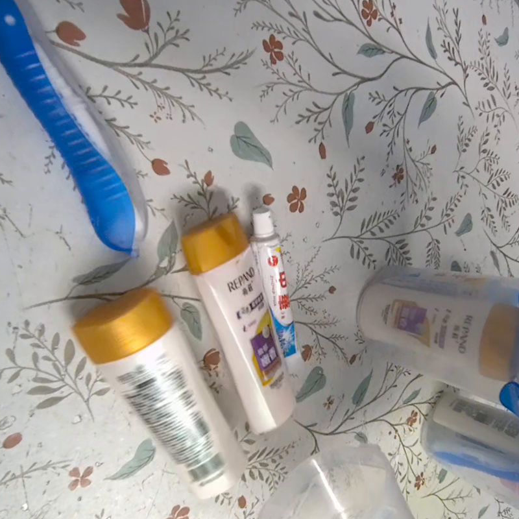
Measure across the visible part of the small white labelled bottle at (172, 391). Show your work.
Actual size ≈ 3.4 cm
Opposite edges: (137, 414), (200, 374)
Size in pixels = √((200 − 137)² + (414 − 374)²) = 75 px
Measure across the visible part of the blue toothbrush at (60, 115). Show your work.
Actual size ≈ 2.0 cm
Opposite edges: (42, 126), (86, 102)
Size in pixels = √((86 − 42)² + (126 − 102)²) = 50 px
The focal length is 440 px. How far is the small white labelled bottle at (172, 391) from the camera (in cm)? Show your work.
Distance from the camera = focal length × actual size / size in pixels = 440 × 3.4 / 75 = 19.9 cm
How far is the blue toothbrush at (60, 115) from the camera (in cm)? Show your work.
Distance from the camera = focal length × actual size / size in pixels = 440 × 2.0 / 50 = 17.6 cm
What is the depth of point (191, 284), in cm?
24.6
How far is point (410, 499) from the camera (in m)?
0.446
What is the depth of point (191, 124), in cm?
22.9
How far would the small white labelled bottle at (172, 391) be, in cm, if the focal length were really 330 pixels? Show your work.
Distance from the camera = focal length × actual size / size in pixels = 330 × 3.4 / 75 = 15.0 cm
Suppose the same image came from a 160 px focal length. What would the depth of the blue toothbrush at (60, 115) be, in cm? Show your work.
Distance from the camera = focal length × actual size / size in pixels = 160 × 2.0 / 50 = 6.4 cm
